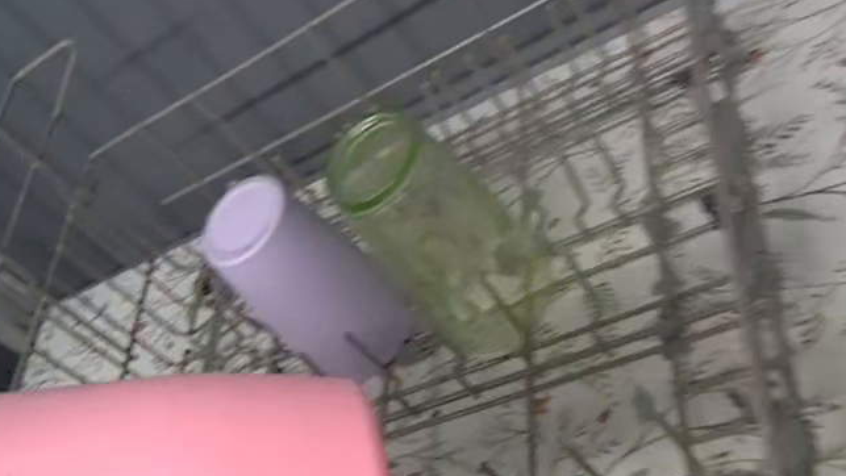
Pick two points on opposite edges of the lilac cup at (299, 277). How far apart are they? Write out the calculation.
Actual span ≈ 14.4 cm
Edge pixels: (215, 205), (392, 357)
Span in the image = √((392 - 215)² + (357 - 205)²) = 233 px
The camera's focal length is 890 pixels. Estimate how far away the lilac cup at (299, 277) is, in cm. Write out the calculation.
Distance from the camera = focal length × actual span / span in the image = 890 × 14.4 / 233 = 55.0 cm
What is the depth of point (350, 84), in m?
0.806
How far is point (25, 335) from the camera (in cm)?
107.7
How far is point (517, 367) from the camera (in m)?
0.590
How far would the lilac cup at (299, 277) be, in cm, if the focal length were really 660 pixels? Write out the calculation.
Distance from the camera = focal length × actual span / span in the image = 660 × 14.4 / 233 = 40.8 cm
